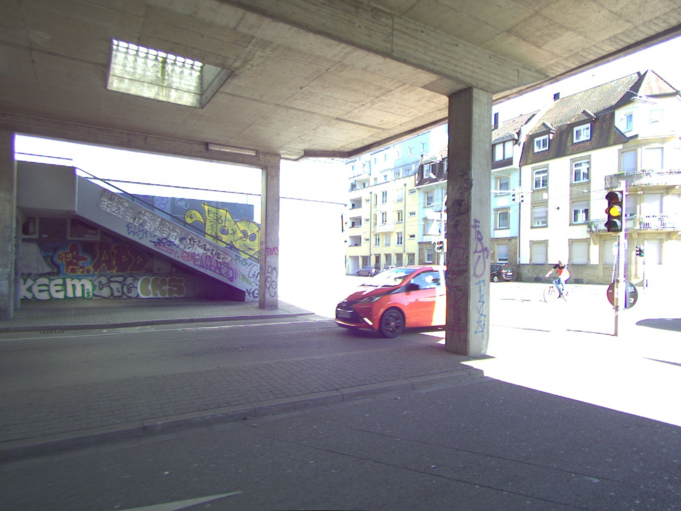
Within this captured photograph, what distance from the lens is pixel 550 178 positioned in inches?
1555

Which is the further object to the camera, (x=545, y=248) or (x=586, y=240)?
(x=545, y=248)

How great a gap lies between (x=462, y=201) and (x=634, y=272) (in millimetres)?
34461

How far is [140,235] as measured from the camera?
1301cm

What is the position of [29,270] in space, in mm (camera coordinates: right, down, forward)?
(-9925, 444, 12918)

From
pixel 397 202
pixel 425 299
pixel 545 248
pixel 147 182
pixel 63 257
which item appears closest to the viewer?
pixel 425 299

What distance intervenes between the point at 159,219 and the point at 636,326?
1364cm

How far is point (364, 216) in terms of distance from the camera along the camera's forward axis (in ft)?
211

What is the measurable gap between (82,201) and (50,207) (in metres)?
1.45

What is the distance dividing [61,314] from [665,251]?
39.3 meters

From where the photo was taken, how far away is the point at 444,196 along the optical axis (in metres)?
6.88

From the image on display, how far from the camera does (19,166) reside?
1039 cm

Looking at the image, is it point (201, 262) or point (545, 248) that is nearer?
point (201, 262)

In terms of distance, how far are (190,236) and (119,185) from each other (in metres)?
3.31

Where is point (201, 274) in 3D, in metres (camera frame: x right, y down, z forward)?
(-5.22, 0.67, 15.50)

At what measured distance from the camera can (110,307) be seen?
12.1m

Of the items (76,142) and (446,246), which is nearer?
(446,246)

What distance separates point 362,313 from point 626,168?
3449 centimetres

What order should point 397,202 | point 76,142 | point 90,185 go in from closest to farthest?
1. point 76,142
2. point 90,185
3. point 397,202

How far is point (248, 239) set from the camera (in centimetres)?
1691

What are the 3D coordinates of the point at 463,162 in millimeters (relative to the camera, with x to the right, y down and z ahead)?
(1879, -1376, 6536)

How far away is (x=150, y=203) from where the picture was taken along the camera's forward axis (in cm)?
1485

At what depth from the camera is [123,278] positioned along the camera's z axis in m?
14.4
